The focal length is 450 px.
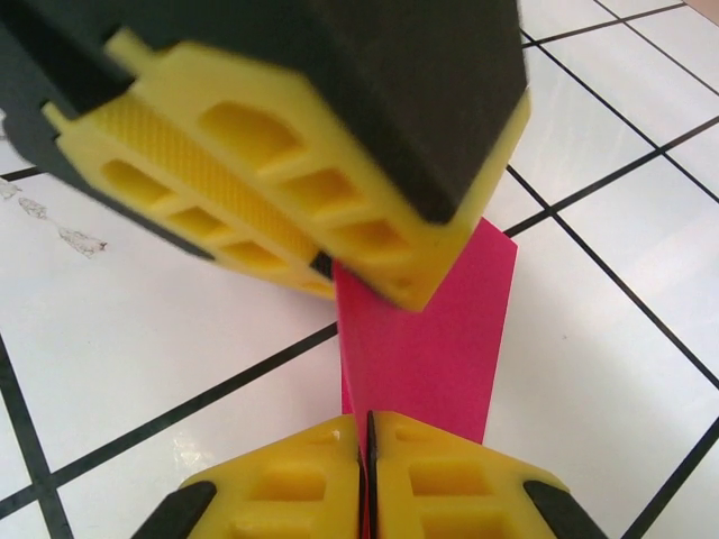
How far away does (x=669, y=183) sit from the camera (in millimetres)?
226

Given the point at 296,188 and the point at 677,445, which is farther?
the point at 677,445

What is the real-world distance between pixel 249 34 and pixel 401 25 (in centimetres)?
1.3

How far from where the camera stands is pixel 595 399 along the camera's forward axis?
151 millimetres

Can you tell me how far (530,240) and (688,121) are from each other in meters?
0.167

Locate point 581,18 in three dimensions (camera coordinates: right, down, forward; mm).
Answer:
(154, -178, 305)

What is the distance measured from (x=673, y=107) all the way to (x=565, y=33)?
82 mm

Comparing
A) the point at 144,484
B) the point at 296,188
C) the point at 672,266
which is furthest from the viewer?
the point at 672,266

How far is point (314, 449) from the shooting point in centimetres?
7.4

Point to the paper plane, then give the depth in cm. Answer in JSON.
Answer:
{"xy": [433, 337], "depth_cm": 13.6}

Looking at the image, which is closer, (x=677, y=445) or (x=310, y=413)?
(x=310, y=413)

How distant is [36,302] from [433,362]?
0.118 meters

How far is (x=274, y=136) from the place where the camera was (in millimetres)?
52

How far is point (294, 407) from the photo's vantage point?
0.129 m

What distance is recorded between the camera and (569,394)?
15.0 cm

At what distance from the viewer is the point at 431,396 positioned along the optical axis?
12.9 centimetres

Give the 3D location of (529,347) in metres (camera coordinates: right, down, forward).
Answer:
(0.060, 0.026, 0.156)

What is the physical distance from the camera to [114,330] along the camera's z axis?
0.129 metres
